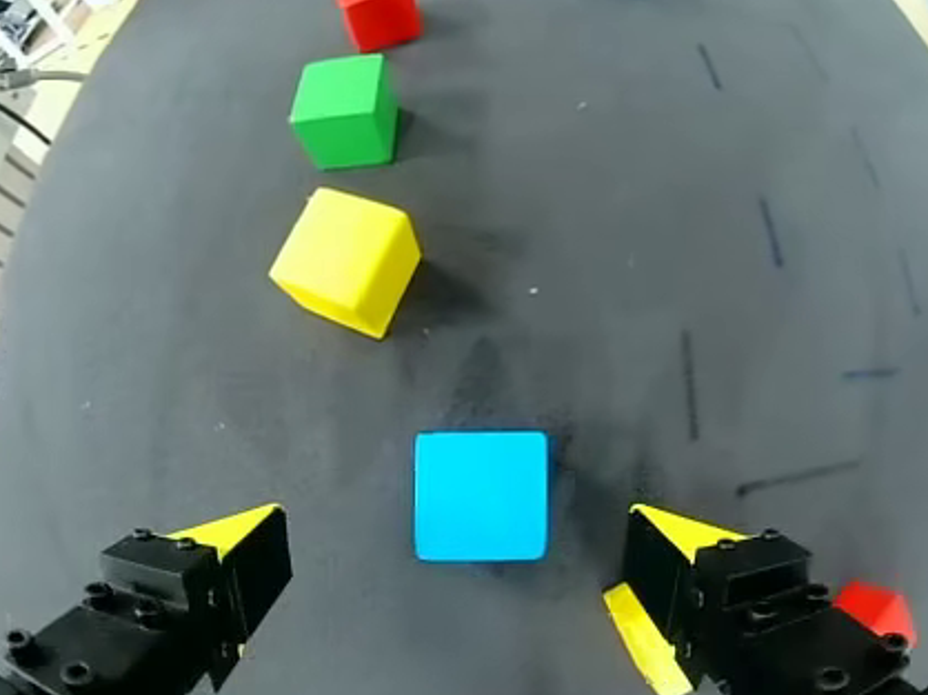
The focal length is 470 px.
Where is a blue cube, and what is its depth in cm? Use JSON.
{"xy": [482, 480], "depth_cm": 10.1}
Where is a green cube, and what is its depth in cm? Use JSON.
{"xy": [343, 109], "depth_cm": 13.2}
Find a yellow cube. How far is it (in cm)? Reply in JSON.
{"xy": [349, 258], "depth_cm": 11.7}
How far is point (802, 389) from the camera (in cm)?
13.3
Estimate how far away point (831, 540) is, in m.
0.12
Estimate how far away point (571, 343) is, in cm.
14.0
